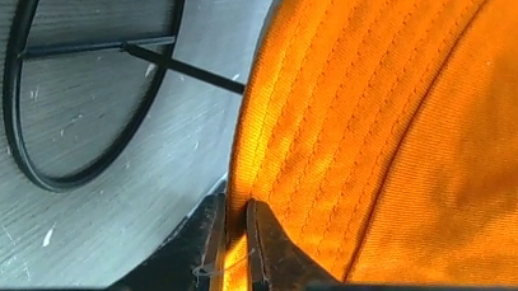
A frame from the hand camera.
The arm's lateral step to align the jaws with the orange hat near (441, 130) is 6.0 cm to the right.
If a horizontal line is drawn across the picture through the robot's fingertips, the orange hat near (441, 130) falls above it.
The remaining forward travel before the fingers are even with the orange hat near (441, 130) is 1.4 cm.
